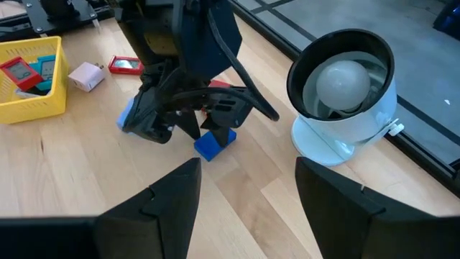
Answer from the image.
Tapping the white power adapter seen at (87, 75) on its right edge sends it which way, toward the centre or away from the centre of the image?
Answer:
Away from the centre
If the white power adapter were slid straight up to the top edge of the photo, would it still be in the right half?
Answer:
No
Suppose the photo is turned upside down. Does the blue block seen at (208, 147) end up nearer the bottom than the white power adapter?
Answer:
No
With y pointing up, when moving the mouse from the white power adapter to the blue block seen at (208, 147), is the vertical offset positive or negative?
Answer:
Negative
